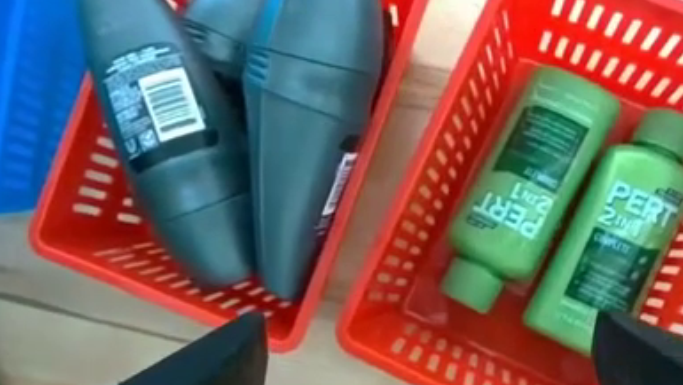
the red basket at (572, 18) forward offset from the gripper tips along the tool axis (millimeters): 136
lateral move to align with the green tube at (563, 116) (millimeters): 56 right
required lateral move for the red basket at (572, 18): right
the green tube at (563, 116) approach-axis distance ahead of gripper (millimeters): 128
